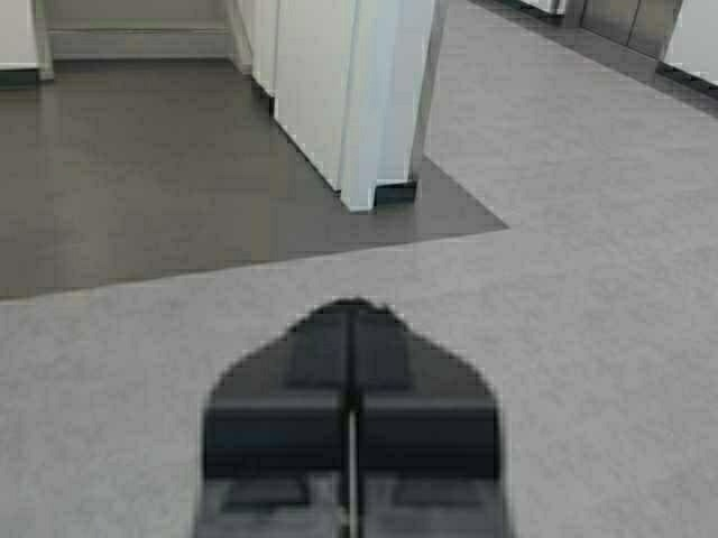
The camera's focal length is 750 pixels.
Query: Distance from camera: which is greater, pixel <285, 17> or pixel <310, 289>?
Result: pixel <285, 17>
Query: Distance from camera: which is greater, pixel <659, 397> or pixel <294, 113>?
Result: pixel <294, 113>
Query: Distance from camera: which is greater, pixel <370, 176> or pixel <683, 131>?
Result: pixel <683, 131>
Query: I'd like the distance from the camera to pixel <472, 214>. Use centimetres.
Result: 260
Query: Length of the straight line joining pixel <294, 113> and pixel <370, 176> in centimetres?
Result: 60
